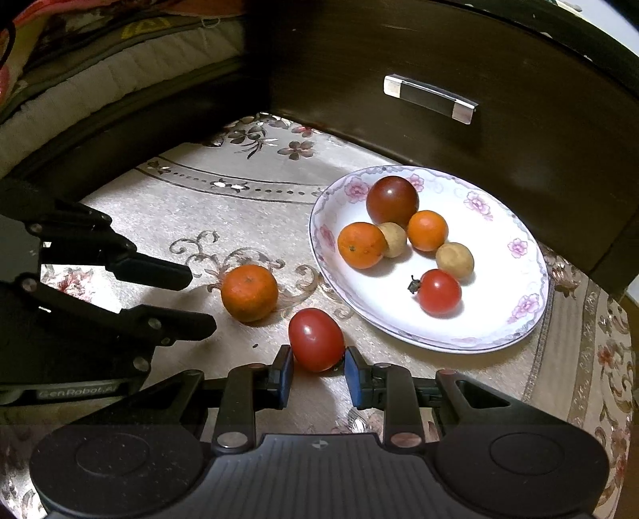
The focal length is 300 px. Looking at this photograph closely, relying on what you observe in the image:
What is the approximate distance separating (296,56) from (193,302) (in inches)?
11.90

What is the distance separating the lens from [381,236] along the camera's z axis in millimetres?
184

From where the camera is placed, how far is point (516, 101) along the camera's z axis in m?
0.175

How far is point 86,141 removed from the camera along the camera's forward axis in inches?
8.81

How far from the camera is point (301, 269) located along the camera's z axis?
0.686 feet

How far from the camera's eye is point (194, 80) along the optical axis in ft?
0.978

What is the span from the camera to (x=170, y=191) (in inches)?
10.08

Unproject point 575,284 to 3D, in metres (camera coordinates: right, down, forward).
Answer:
(0.242, 0.004, 0.205)

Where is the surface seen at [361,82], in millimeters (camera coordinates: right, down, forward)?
(41, -209, 259)

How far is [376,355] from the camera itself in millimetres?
170

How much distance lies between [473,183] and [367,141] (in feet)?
0.416

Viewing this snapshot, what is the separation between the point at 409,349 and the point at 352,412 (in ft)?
0.175

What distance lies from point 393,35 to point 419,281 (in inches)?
9.15

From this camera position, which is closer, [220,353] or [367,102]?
[220,353]

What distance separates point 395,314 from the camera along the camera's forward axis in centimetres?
17.9

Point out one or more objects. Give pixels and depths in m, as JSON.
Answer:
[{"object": "red tomato", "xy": [316, 339], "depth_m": 0.134}, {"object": "mandarin", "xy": [249, 292], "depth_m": 0.164}, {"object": "plate", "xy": [515, 315], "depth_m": 0.162}]

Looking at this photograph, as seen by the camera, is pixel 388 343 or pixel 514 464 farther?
pixel 388 343

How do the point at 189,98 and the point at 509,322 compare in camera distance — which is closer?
the point at 509,322
